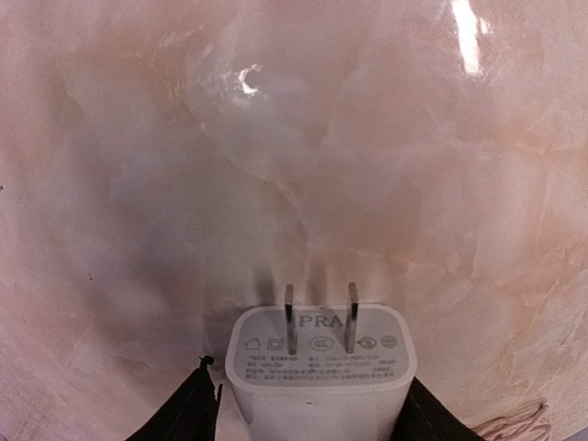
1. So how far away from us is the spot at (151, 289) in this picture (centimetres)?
8.2
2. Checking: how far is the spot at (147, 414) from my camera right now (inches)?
4.7
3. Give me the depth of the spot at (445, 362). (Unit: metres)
0.093
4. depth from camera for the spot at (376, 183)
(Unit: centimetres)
6.6
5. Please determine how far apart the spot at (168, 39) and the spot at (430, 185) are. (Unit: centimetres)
6.2
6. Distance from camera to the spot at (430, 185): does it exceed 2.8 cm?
yes
